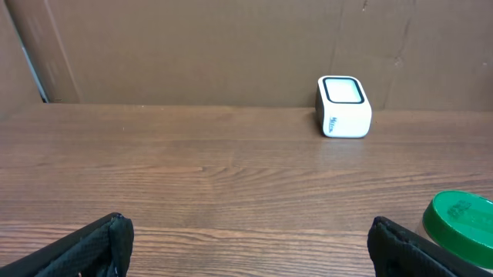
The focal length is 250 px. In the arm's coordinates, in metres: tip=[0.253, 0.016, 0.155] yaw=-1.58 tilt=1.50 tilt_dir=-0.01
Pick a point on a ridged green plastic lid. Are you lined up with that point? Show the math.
Ridged green plastic lid: pixel (457, 216)
Spot straight below the gripper: below the image
Error right in the image ≈ 0.183 m
Error up in the image ≈ 0.087 m
Image right, in the arm's axes = (cos(yaw), sin(yaw)) = (cos(-1.58), sin(-1.58)) = (-0.009, -1.000)
Image up, in the arm's axes = (-sin(yaw), cos(yaw)) = (1.000, -0.009)
Move = error right × image right + error up × image up = 0.183 × (-0.009, -1.000) + 0.087 × (1.000, -0.009) = (0.085, -0.184) m
New position = tip + move = (0.253, 0.016) + (0.085, -0.184) = (0.338, -0.168) m
Distance to move = √(0.085² + (-0.184)²) = 0.203 m
Lined up (within 0.02 m)? 0.203 ≥ 0.02, so no
